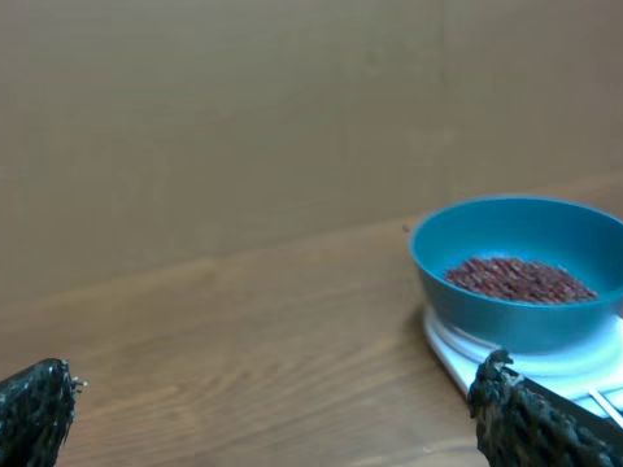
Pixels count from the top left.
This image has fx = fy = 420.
Whether the scale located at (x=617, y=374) is to the gripper's right.
[A] No
[B] Yes
B
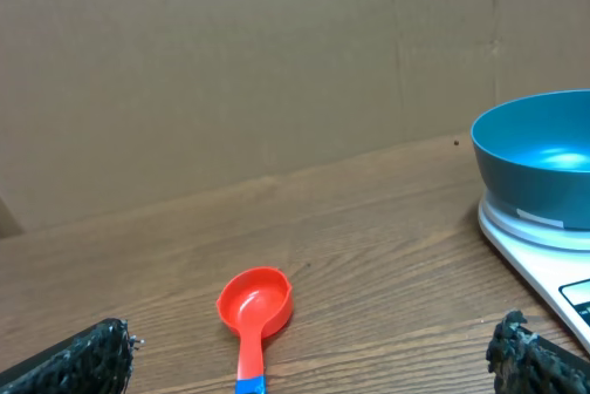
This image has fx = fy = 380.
Whether the blue handle is to the gripper's right.
[A] Yes
[B] No
B
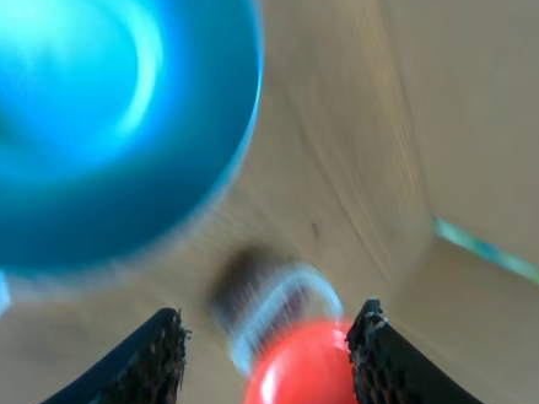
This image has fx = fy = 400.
Whether the blue bowl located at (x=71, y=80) is to the gripper's right.
[A] Yes
[B] No
B
